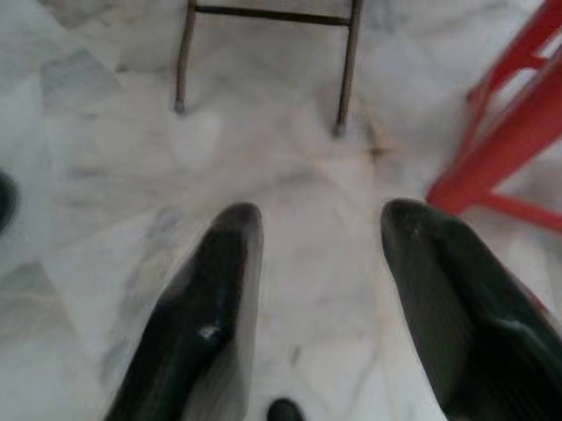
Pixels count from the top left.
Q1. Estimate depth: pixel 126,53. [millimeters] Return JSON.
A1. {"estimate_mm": 1030}

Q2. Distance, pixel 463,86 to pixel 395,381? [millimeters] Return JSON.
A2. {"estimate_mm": 706}

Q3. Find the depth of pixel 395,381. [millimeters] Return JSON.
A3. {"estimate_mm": 658}

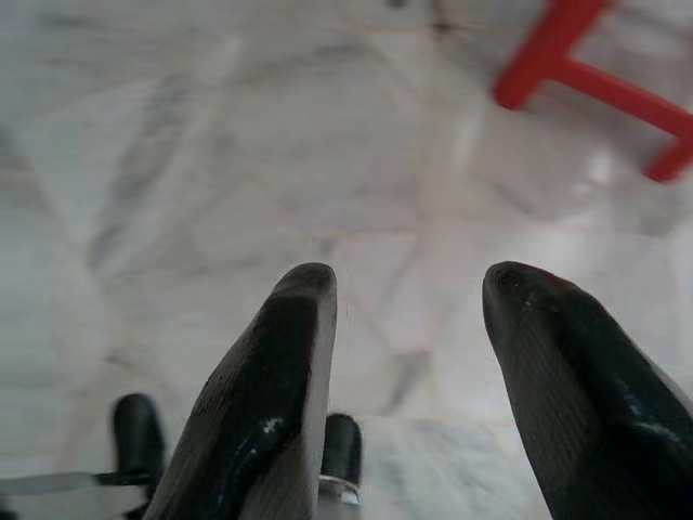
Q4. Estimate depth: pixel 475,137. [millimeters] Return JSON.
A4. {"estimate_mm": 815}

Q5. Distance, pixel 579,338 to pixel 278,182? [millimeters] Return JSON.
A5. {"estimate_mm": 767}

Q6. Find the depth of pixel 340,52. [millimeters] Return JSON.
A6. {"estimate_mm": 843}

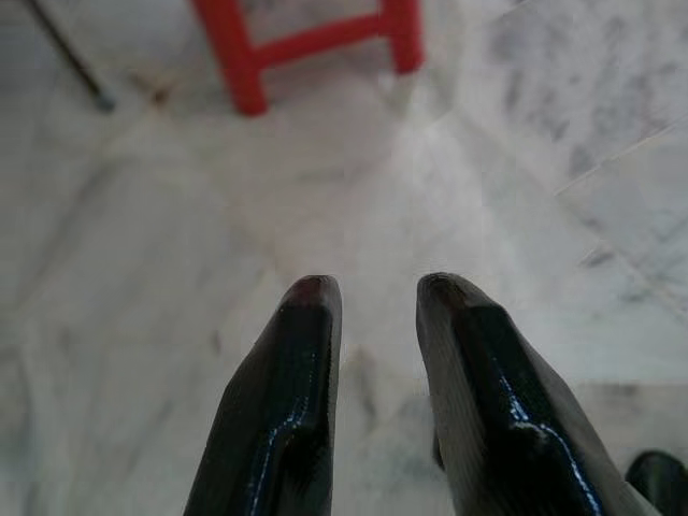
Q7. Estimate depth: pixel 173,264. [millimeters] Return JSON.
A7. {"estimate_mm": 783}

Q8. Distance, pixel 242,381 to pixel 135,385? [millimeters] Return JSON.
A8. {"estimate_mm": 809}

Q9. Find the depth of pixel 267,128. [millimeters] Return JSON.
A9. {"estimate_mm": 807}

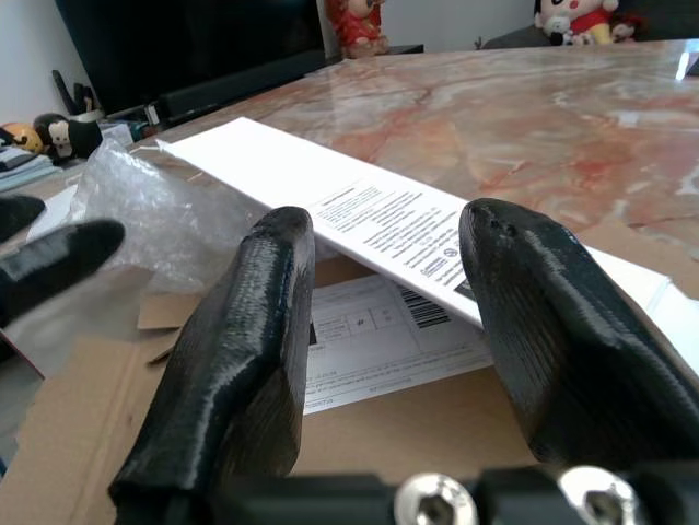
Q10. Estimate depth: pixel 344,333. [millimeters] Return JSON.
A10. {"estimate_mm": 199}

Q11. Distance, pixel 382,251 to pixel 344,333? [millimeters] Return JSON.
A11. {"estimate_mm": 51}

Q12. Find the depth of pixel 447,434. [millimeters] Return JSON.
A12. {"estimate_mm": 147}

